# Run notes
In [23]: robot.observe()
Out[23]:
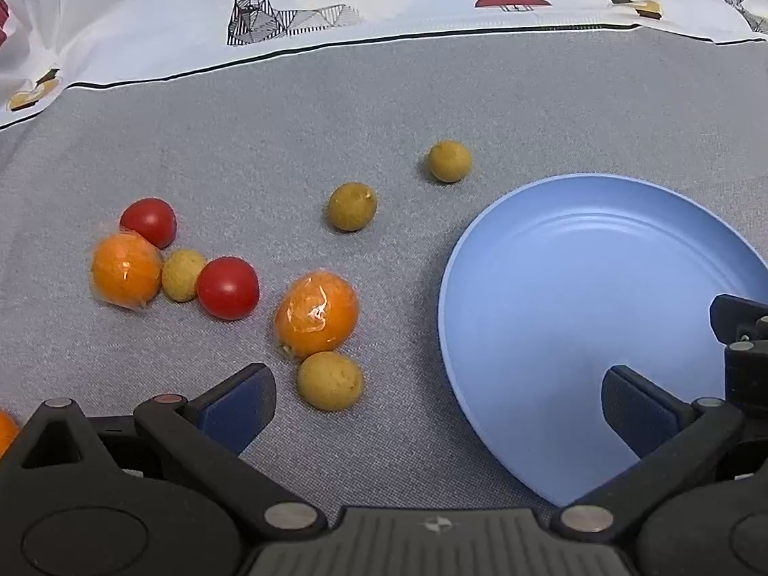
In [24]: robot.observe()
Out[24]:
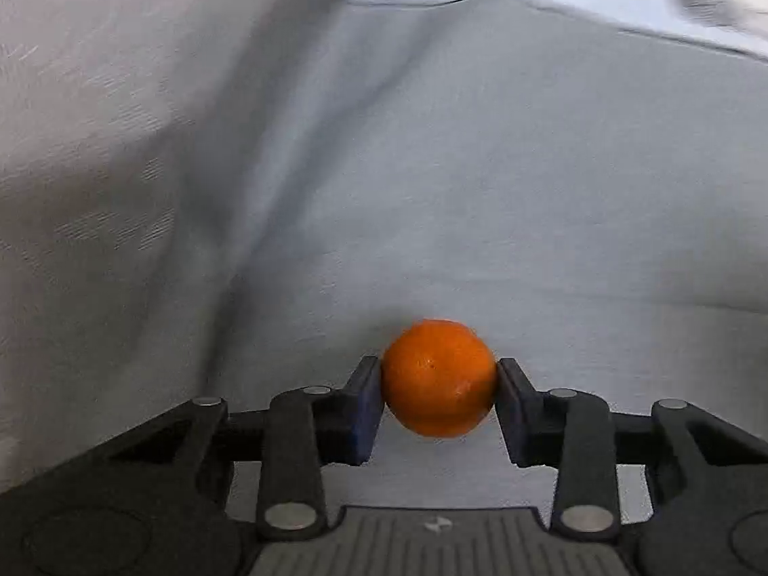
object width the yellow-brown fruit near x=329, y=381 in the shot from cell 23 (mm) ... 30
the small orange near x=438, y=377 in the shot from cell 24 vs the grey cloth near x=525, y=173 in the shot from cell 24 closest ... small orange
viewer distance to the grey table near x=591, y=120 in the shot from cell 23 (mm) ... 362
